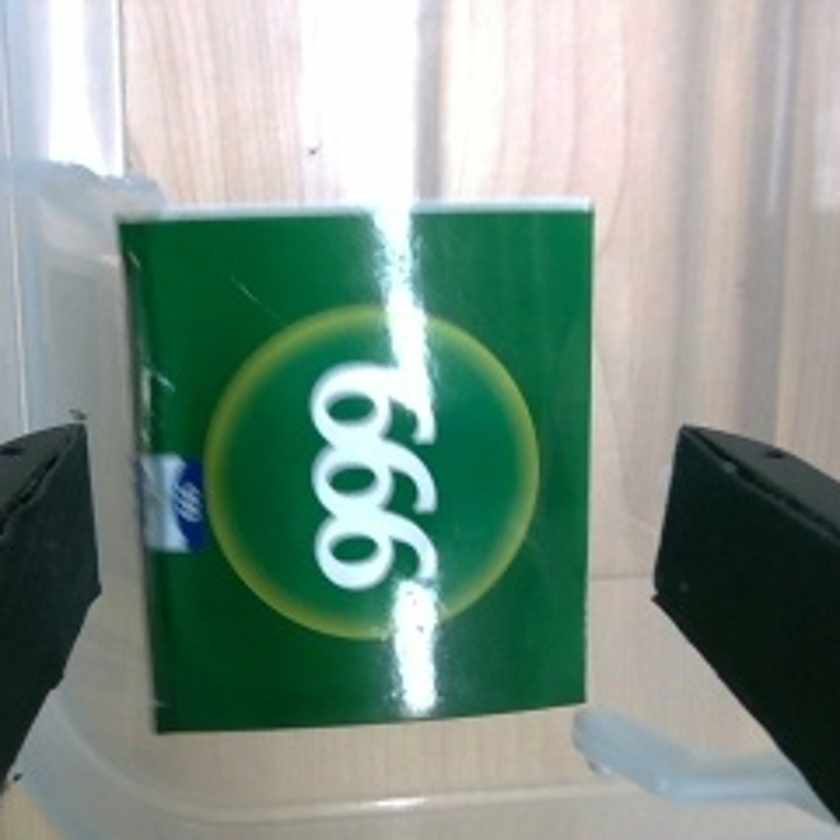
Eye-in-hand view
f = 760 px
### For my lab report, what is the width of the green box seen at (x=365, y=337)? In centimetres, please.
Just about 7.2 centimetres.

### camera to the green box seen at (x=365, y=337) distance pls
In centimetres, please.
Close to 11.9 centimetres.

